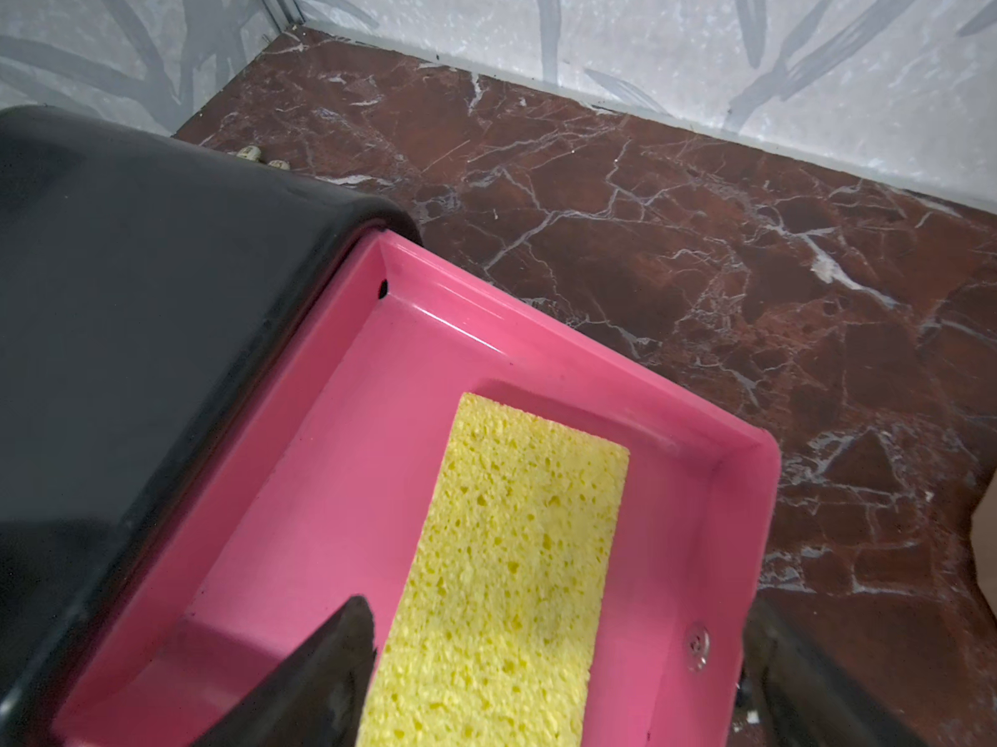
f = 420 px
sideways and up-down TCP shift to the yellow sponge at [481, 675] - 1 inch left and 3 inches down
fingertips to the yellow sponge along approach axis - 1 inch
